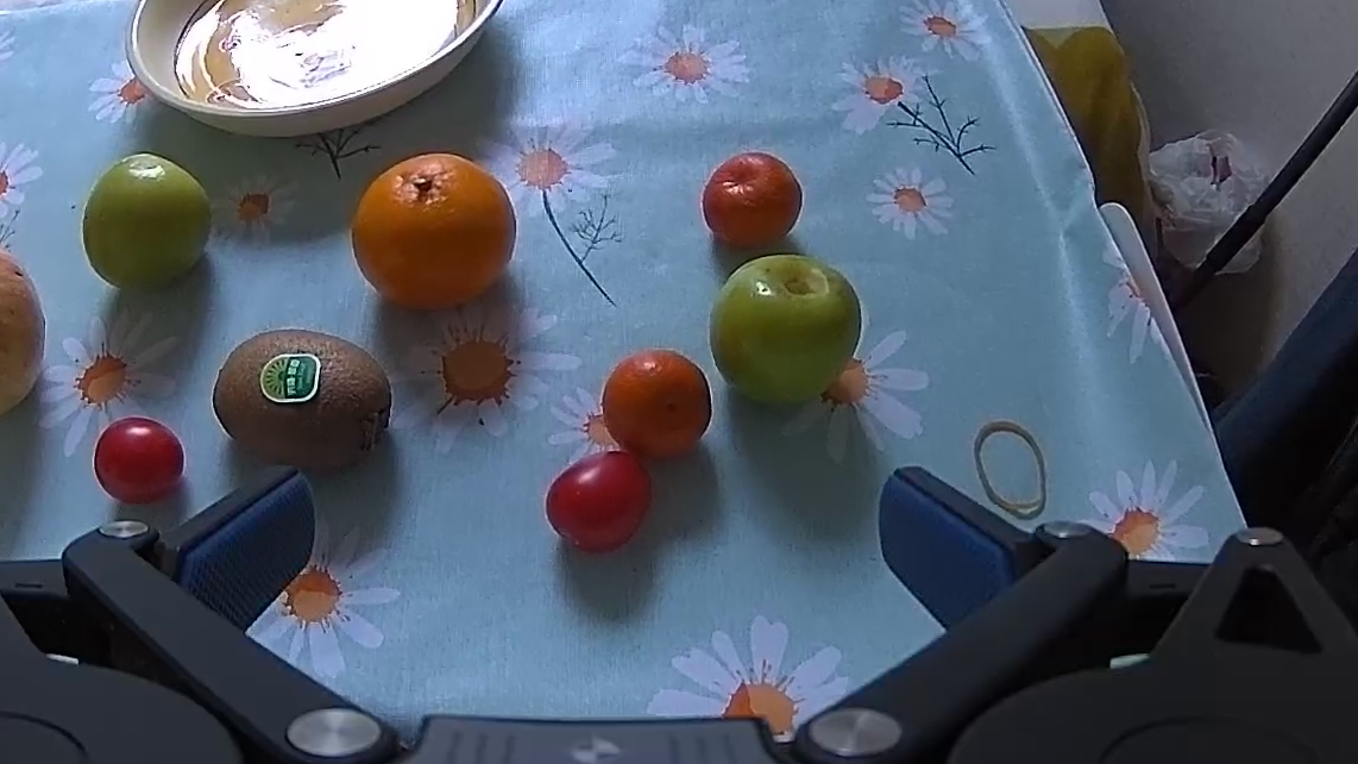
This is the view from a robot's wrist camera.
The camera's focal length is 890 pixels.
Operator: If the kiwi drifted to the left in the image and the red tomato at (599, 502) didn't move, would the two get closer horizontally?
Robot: no
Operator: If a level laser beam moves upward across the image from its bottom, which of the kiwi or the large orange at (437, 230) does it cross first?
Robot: the kiwi
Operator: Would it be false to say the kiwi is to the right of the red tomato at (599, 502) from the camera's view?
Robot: yes
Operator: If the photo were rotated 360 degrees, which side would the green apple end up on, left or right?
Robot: left
